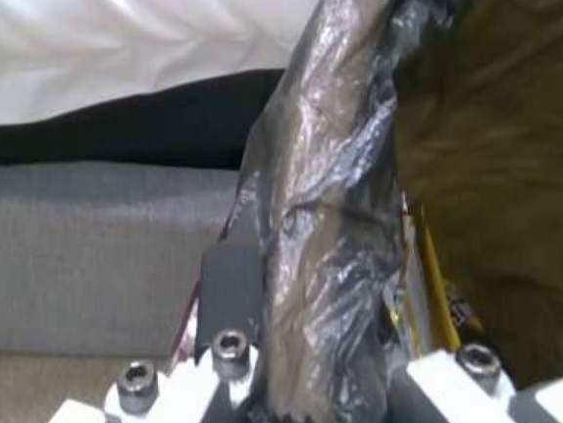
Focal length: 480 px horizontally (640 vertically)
Operator: Give the depth of the point at (187,248) relative to the camera. No need to be exact. Write numbers in words.
Robot: Forty-two centimetres.
Operator: Tell me the distance from the camera to the point at (213,37). No need to be exact. Write numbers in words.
Robot: Twenty-seven centimetres.
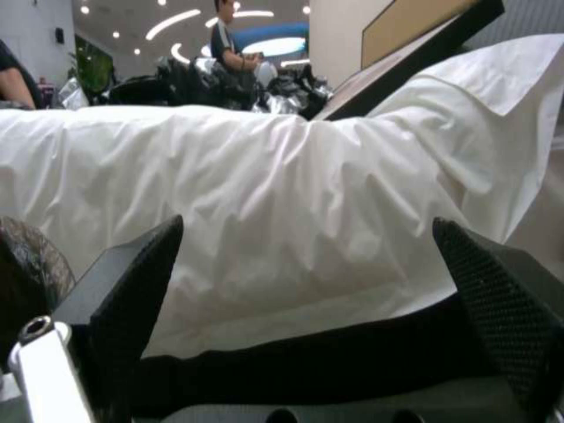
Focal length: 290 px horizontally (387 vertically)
Operator: Give the depth of the point at (134,205) relative to the camera. No need to be exact. Write numbers in words.
Robot: Thirty-three centimetres.
Operator: Tell me the distance from the camera to the point at (244,225). No need to be exact. Write numbers in words.
Robot: Thirty-one centimetres.
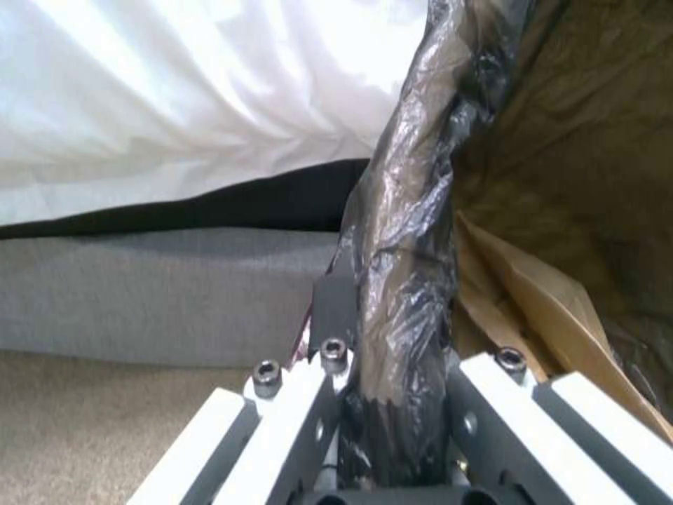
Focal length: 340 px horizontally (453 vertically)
Operator: Give the depth of the point at (146,245) relative to the camera. No need to be exact. Write numbers in words.
Robot: Thirty-nine centimetres.
Operator: Tell me the distance from the camera to the point at (180,369). No need to be exact. Write numbers in words.
Robot: Fifty-one centimetres.
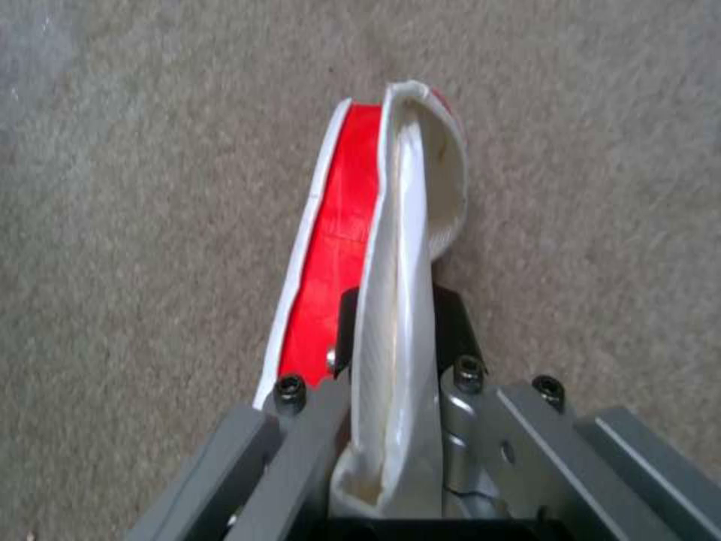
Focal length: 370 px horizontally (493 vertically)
Operator: Give the depth of the point at (692,59) relative to the camera. No need to be exact. Write numbers in words.
Robot: Nineteen centimetres.
Operator: Tell me the distance from the camera to the point at (20,283). No need to be exact. Write numbers in words.
Robot: Nineteen centimetres.
